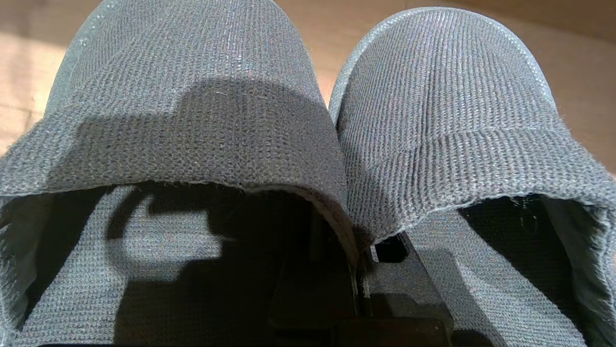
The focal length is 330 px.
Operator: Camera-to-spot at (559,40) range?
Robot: 635 millimetres
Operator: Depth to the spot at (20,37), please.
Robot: 572 millimetres
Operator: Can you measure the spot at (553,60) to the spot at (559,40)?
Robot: 42 millimetres
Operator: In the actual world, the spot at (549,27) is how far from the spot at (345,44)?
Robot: 410 millimetres
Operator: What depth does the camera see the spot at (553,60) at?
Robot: 633 millimetres
